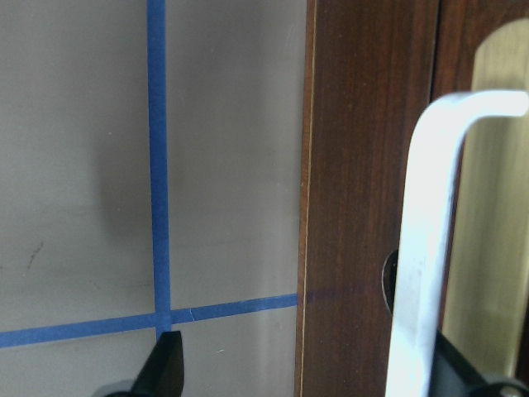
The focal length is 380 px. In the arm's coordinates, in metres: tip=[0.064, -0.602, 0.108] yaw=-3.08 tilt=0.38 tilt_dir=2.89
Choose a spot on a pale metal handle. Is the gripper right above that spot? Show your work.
Pale metal handle: pixel (421, 249)
Where the gripper would land: (228, 252)
Offset right in the image ≈ 0.026 m
Offset up in the image ≈ 0.048 m
Image right, in the arm's axes = (cos(yaw), sin(yaw)) = (cos(-3.08), sin(-3.08)) = (-0.998, -0.062)
Image up, in the arm's axes = (-sin(yaw), cos(yaw)) = (0.062, -0.998)
Move = offset right · image right + offset up · image up = 0.026 · (-0.998, -0.062) + 0.048 · (0.062, -0.998) = (-0.023, -0.050) m
New position = tip + move = (0.064, -0.602) + (-0.023, -0.050) = (0.041, -0.652) m
Length of the move = √((-0.023)² + (-0.050)²) = 0.055 m
Lined up (within 0.02 m)? 0.055 ≥ 0.02, so no
